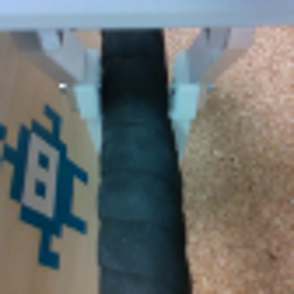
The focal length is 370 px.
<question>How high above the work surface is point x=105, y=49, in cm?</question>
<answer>Its height is 15.8 centimetres.</answer>
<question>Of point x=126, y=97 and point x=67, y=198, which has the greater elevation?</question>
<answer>It's point x=126, y=97.</answer>
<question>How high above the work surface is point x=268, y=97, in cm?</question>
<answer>Its height is 0.0 centimetres.</answer>
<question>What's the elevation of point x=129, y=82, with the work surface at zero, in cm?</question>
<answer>It's 15.8 centimetres up.</answer>
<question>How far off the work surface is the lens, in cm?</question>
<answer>It's 26.2 centimetres up.</answer>
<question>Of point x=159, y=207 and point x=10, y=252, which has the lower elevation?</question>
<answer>It's point x=10, y=252.</answer>
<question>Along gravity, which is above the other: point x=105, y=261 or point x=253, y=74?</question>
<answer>It's point x=105, y=261.</answer>
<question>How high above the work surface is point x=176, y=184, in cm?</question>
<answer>It's 14.9 centimetres up.</answer>
